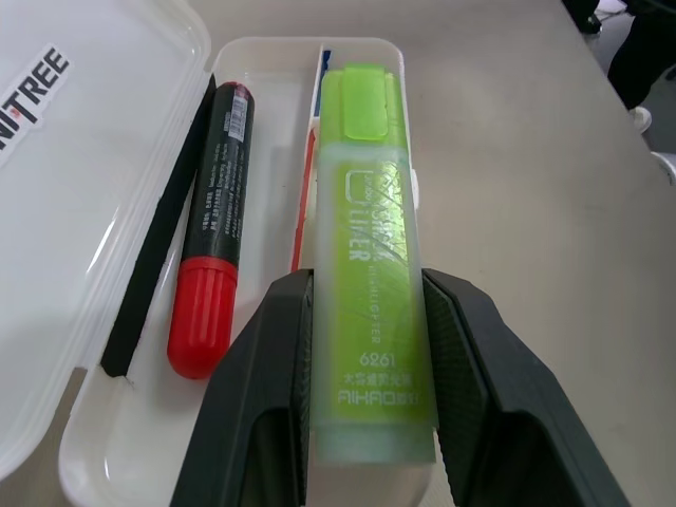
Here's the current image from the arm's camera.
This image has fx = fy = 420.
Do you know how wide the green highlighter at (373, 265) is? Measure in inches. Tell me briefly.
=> The real width of the green highlighter at (373, 265) is roughly 0.9 inches.
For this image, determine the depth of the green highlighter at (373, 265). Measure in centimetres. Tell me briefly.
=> The estimated depth of the green highlighter at (373, 265) from the camera is 9.1 centimetres.
